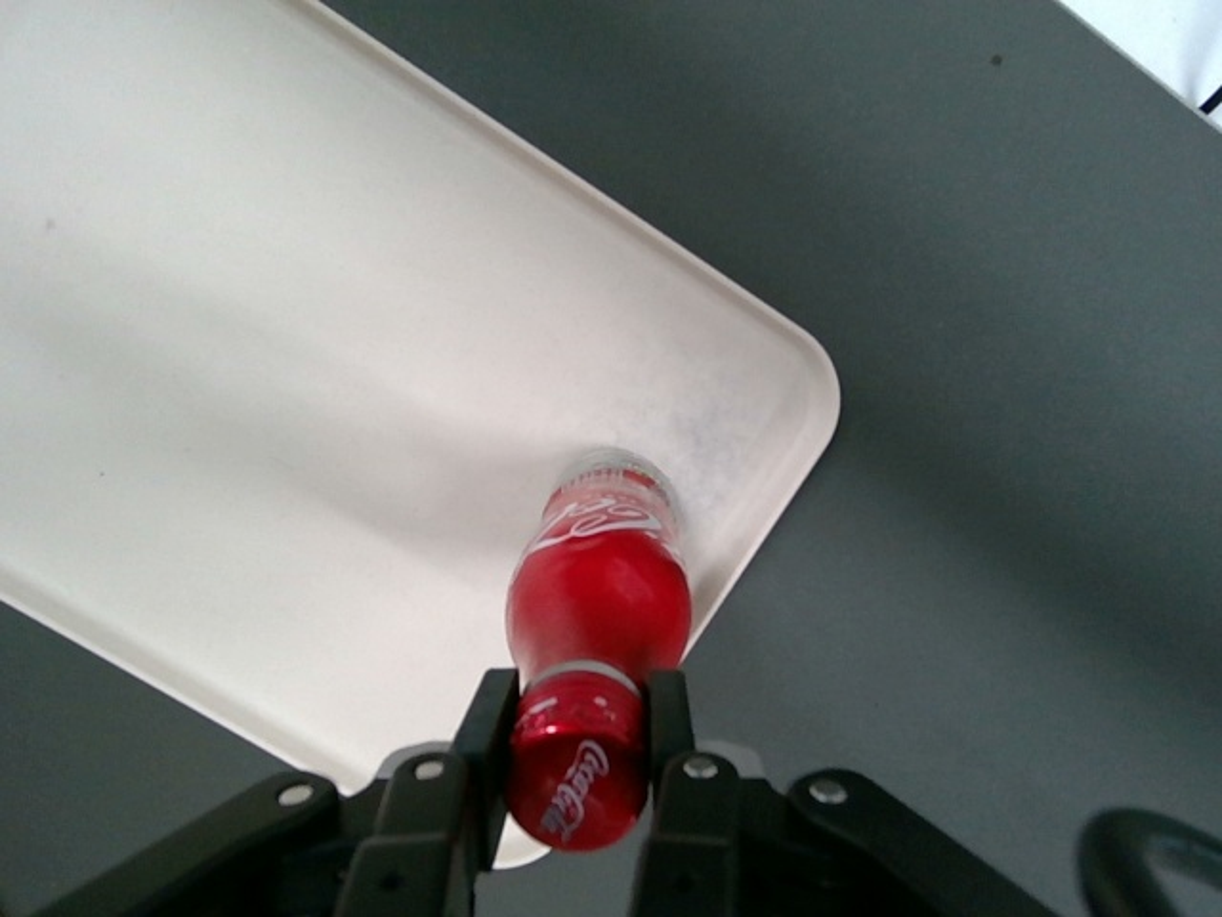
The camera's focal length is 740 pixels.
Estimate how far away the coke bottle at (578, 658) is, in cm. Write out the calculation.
Actual size: about 3.7 cm
Edges: (512, 658), (680, 658)
Size in the image = 680 - 512 = 168 px
Depth = focal length * actual size / size in the image = 740 * 3.7 / 168 = 16.3 cm
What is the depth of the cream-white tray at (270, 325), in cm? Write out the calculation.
Actual size: about 27.5 cm
Edges: (118, 666), (486, 115)
Size in the image = sqrt((486 - 118)^2 + (666 - 115)^2) = 663 px
Depth = focal length * actual size / size in the image = 740 * 27.5 / 663 = 30.7 cm
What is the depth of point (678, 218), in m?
0.305
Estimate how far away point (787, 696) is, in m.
0.329
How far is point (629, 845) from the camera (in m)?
0.331
